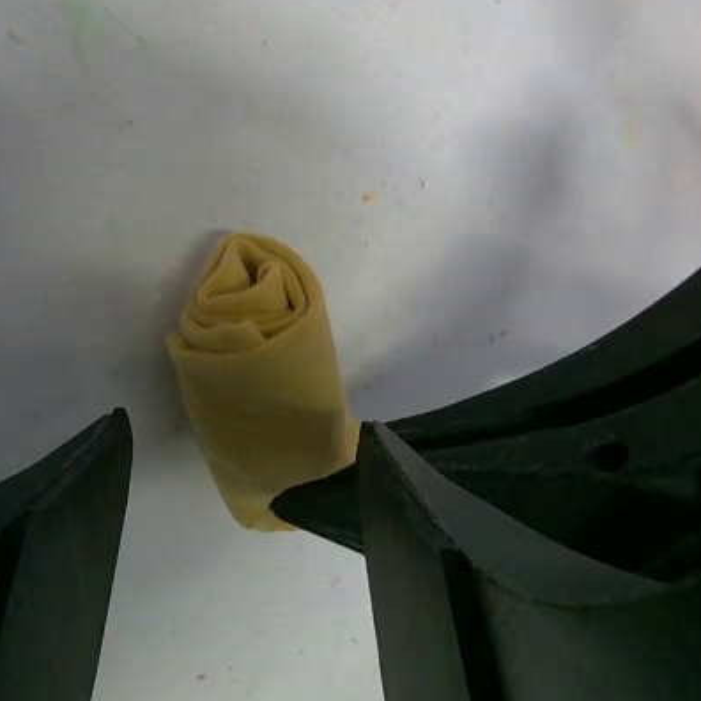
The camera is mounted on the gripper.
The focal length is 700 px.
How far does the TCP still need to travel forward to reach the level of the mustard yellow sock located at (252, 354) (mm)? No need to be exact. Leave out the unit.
7
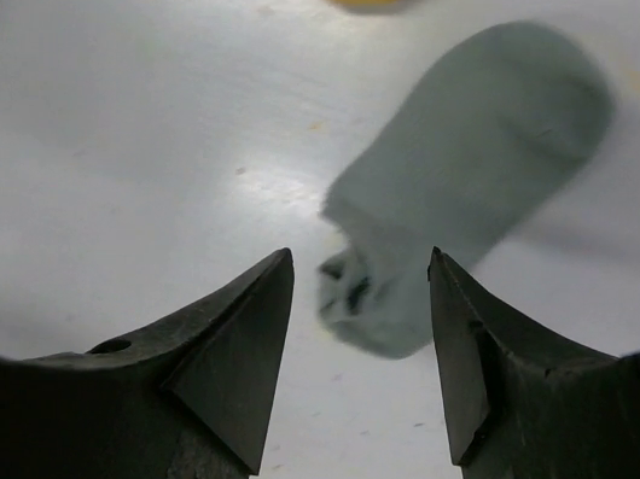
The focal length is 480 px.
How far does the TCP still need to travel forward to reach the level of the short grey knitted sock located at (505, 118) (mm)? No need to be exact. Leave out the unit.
74
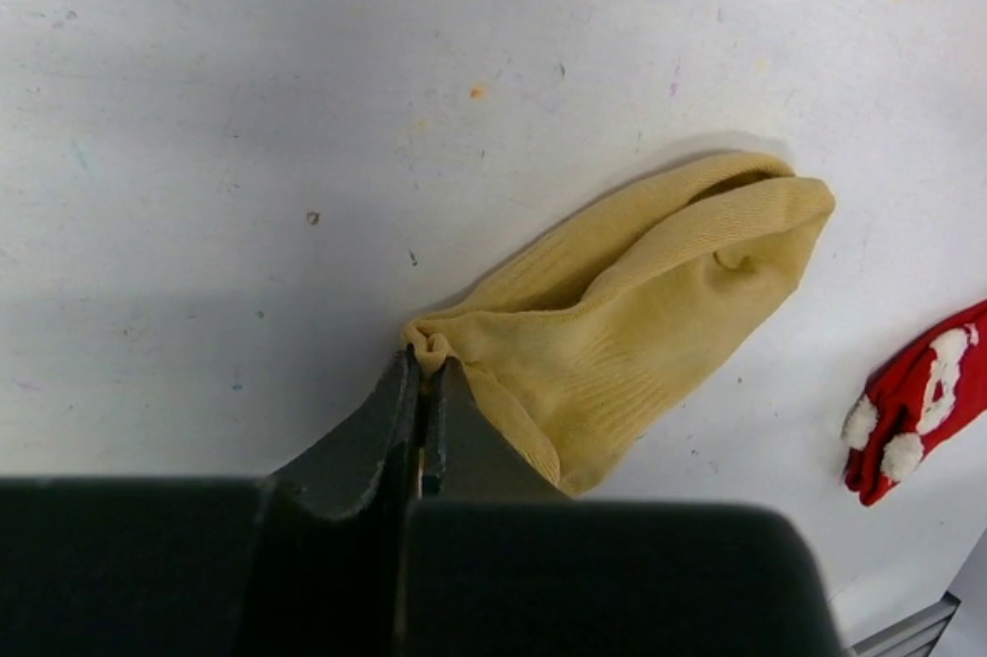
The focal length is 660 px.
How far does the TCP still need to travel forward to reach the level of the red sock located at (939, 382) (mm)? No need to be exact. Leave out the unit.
83
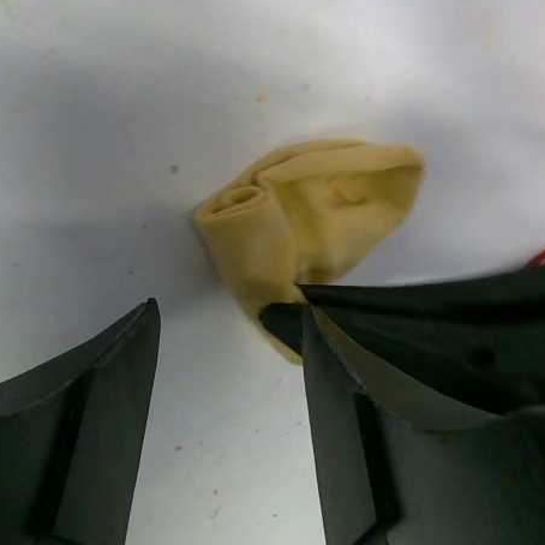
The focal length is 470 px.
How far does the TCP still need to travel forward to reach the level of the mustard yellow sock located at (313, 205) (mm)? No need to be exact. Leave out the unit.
53
